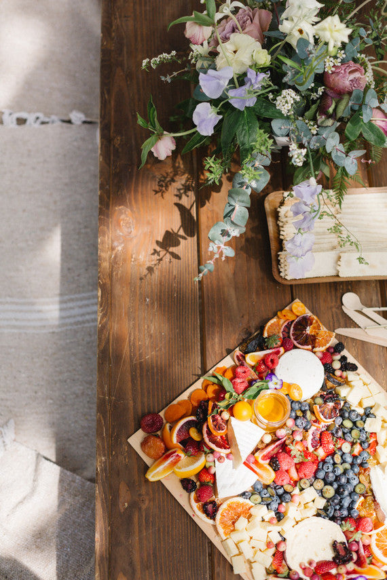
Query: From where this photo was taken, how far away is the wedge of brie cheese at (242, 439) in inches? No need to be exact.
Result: roughly 34 inches
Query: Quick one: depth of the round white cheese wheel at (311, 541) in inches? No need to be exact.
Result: roughly 34 inches
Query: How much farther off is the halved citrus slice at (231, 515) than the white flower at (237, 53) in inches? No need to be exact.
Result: roughly 5 inches
